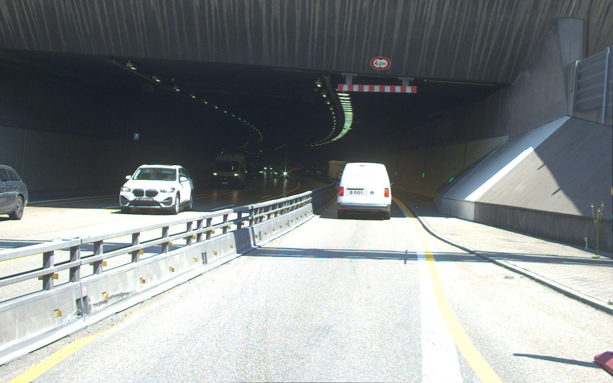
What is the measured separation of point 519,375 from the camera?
8.77 metres

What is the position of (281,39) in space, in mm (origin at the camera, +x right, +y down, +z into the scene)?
(-825, -5284, 39295)

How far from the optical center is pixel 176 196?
116ft

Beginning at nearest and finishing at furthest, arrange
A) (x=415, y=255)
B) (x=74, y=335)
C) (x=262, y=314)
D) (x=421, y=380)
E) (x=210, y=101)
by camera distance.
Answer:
(x=421, y=380) < (x=74, y=335) < (x=262, y=314) < (x=415, y=255) < (x=210, y=101)

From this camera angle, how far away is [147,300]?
40.9ft

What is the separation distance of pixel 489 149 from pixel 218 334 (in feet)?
125

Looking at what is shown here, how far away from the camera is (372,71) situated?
40.4m

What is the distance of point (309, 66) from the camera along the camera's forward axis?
40620 mm

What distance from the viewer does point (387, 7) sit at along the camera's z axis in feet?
123

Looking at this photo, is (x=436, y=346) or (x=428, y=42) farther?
(x=428, y=42)

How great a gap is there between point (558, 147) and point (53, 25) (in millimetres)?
18433

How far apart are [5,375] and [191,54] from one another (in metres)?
32.9

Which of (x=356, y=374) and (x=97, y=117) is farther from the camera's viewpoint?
(x=97, y=117)

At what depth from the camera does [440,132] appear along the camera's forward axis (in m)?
68.5

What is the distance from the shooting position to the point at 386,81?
40.2 m

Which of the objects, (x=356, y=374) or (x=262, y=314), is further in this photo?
(x=262, y=314)

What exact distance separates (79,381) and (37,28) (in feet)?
111

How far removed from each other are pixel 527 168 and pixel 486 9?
5841 millimetres

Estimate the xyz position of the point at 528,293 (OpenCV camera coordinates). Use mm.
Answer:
(3093, 1452, 15071)

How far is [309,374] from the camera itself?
27.9 ft

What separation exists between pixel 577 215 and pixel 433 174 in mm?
44541

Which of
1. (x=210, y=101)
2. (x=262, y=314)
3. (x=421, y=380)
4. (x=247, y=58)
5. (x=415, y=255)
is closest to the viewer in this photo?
(x=421, y=380)

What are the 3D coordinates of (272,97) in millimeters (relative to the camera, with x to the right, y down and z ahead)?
(-1625, -4595, 56245)
